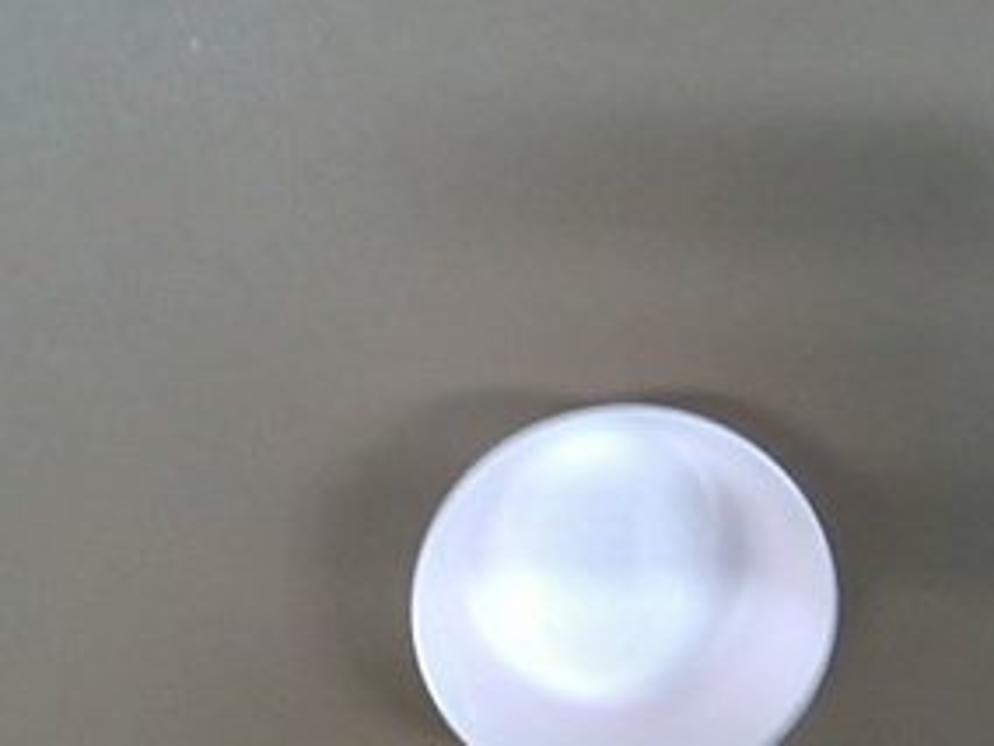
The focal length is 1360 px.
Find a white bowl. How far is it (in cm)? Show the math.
Location: (624, 590)
Opposite edges: (414, 605), (834, 605)
Span in the image = 834 - 414 = 420 px
True span ~ 12.3 cm
Distance from the camera = focal length * true span / span in the image = 1360 * 12.3 / 420 = 39.8 cm
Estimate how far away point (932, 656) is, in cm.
43.2
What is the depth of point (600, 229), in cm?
39.2
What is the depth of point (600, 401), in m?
0.41
